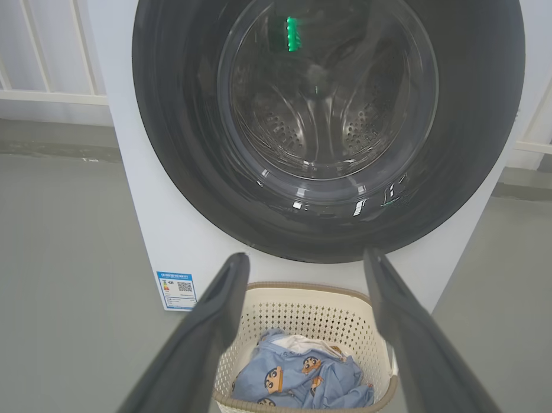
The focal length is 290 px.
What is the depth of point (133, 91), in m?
0.36
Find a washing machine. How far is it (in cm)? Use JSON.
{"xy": [321, 117], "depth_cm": 43.4}
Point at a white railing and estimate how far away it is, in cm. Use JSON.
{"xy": [6, 93], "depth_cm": 93.0}
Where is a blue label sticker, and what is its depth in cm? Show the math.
Pixel: (177, 284)
Endpoints: (161, 293), (194, 286)
Size in pixels = √((194 − 161)² + (293 − 286)²) = 34 px
True size ≈ 6.5 cm
Depth = focal length × true size ÷ size in pixels = 290 × 6.5 ÷ 34 = 55.4 cm
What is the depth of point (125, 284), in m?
0.64
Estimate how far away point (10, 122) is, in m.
1.03
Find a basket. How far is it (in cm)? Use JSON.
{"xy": [324, 313], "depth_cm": 55.6}
